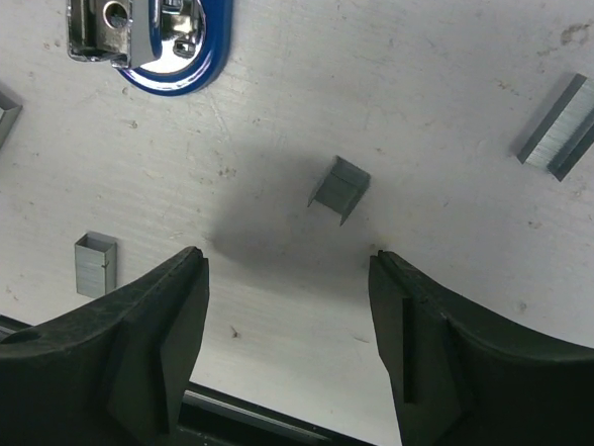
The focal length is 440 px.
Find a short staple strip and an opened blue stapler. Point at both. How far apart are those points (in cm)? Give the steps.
Short staple strip: at (339, 188), depth: about 14.0 cm
Opened blue stapler: at (209, 21), depth: about 11.7 cm
Offset across the image: about 5.7 cm
Depth offset = 14.0 - 11.7 = 2.3 cm
Straight-line distance = sqrt(offset across the image^2 + depth offset^2) = sqrt(5.7^2 + 2.3^2) = 6.1 cm
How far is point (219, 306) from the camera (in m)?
0.172
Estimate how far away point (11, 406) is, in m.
0.051
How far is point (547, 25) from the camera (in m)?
0.111
